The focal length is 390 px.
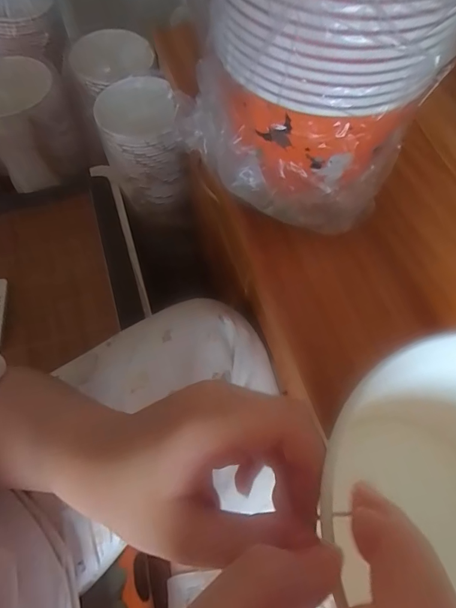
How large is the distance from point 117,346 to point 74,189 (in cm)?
45.2

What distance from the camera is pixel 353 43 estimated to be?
214 millimetres

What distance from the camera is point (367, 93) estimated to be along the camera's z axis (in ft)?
0.791

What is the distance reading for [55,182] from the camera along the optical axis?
832 millimetres

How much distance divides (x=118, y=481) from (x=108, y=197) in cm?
79.2

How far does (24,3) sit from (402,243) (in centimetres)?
112.7

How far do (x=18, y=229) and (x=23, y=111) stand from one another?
0.709ft

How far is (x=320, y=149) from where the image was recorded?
11.50 inches

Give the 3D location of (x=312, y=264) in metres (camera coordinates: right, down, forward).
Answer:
(0.084, -0.040, 0.384)

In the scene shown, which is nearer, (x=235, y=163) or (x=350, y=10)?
(x=350, y=10)

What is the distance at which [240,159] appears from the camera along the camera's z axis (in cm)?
32.6

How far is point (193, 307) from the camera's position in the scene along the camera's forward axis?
1.594 feet

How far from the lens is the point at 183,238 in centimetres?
95.0

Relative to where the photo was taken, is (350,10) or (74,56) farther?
(74,56)

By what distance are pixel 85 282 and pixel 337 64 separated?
61.5cm

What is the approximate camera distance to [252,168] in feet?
1.071

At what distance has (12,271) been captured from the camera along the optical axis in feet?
2.380

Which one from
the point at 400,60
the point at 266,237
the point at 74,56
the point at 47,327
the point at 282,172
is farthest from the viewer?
the point at 74,56

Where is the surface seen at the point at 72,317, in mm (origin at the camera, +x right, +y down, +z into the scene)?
(-286, 23, 724)

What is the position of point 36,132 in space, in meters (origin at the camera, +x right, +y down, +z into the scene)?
(-0.368, -0.331, 0.738)

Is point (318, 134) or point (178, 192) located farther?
point (178, 192)

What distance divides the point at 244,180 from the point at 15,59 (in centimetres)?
68.7

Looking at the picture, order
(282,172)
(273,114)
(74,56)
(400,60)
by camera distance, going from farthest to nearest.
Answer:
1. (74,56)
2. (282,172)
3. (273,114)
4. (400,60)
